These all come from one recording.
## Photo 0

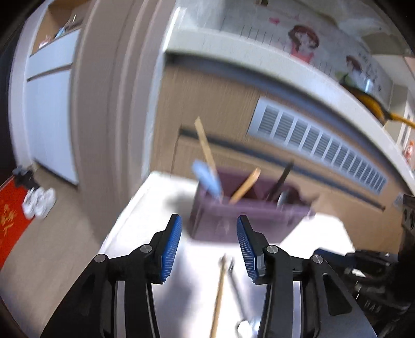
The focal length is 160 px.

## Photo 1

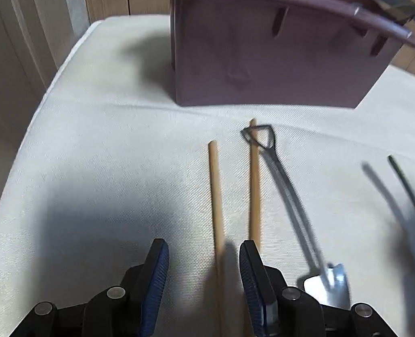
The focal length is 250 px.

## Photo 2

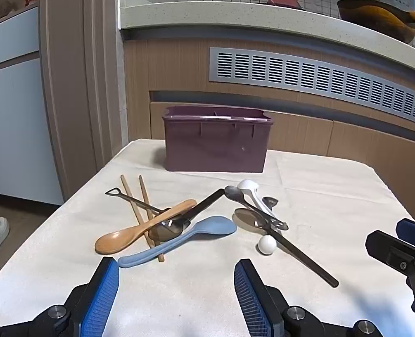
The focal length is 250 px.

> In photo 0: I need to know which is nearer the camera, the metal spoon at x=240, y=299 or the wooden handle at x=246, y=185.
the metal spoon
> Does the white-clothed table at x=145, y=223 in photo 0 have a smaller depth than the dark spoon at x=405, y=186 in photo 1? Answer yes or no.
no
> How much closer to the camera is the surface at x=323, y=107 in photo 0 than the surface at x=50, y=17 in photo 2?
13.4 cm
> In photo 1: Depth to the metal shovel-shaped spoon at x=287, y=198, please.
15.6 cm
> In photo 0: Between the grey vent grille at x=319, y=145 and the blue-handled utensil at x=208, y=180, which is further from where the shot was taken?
the grey vent grille
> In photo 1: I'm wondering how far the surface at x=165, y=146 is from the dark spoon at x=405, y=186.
21.1 cm
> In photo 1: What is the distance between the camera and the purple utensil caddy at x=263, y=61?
15.3 cm
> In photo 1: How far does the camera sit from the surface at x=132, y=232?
13.4 cm
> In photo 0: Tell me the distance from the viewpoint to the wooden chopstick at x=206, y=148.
34.5 cm
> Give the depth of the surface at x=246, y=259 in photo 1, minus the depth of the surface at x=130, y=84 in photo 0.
-8.0 cm
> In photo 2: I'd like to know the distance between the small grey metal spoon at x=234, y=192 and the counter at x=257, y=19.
35.9 cm
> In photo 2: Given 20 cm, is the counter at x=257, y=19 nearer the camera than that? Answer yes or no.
no
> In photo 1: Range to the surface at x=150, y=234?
13.5 cm
